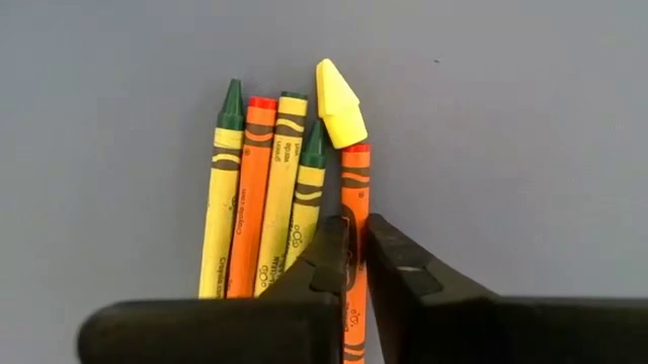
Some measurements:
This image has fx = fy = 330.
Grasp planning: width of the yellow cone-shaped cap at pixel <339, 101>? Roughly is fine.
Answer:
12mm
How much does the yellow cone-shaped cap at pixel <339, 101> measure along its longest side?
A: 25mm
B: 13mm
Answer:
A
